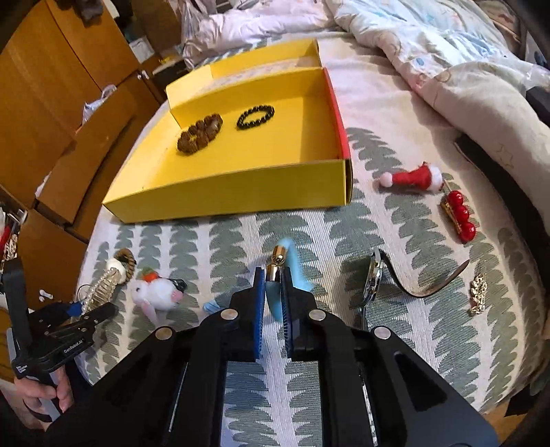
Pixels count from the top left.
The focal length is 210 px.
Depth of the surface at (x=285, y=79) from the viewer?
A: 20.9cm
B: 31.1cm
B: 31.1cm
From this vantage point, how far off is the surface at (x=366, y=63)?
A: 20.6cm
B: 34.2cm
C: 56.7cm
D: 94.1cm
B: 34.2cm
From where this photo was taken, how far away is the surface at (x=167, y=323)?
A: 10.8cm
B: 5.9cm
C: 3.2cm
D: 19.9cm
D: 19.9cm
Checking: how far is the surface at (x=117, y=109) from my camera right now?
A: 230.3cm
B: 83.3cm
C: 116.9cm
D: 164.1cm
B: 83.3cm
